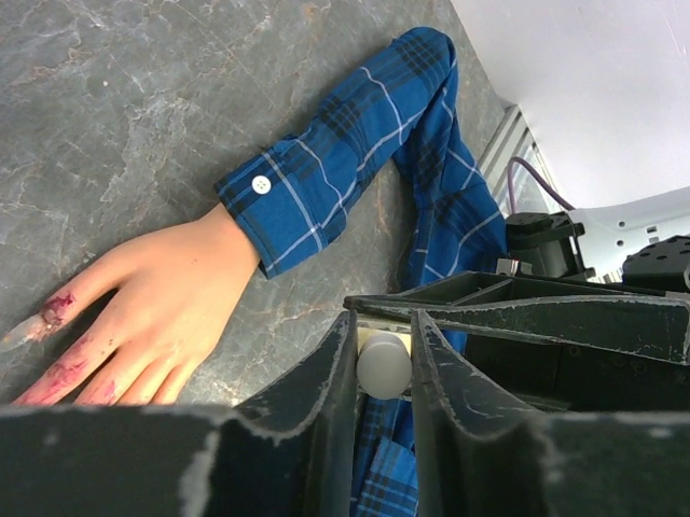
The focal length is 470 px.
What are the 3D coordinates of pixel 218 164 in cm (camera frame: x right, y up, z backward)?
(-9.4, 7.1, -36.3)

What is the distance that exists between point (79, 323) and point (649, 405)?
11.78 inches

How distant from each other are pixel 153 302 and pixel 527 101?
2.084 ft

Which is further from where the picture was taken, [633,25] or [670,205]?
[633,25]

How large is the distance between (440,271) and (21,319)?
34.9cm

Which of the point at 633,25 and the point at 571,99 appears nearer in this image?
the point at 633,25

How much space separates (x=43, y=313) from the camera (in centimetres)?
26.8

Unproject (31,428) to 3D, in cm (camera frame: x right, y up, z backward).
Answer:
(-2.3, -1.3, -3.6)

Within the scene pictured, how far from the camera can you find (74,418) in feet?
0.120

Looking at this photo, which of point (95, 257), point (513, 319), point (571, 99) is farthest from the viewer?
point (571, 99)

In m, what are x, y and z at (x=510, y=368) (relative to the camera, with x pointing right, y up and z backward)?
(0.073, -0.049, -0.198)

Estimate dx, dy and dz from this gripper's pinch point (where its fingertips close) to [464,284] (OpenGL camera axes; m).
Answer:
(0.042, 0.007, -0.061)

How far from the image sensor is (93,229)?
30.3 centimetres

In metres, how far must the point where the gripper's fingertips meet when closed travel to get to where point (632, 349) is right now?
0.088

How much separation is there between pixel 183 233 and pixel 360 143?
0.173m

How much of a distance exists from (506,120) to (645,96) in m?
0.190

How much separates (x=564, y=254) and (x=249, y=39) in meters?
0.350

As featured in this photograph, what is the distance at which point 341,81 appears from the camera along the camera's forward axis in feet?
1.504

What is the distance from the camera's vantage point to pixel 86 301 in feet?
0.913

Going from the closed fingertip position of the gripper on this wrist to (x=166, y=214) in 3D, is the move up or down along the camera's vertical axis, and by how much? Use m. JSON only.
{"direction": "up", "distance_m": 0.049}

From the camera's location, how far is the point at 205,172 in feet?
1.166

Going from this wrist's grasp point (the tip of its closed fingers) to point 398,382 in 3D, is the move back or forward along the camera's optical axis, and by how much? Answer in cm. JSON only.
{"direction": "back", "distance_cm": 2.1}

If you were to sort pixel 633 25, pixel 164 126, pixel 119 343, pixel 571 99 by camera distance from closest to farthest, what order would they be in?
pixel 119 343
pixel 164 126
pixel 633 25
pixel 571 99

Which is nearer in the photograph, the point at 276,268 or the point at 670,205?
the point at 276,268

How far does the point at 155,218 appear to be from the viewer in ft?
1.077

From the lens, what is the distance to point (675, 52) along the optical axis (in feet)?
1.800

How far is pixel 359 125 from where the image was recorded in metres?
0.407
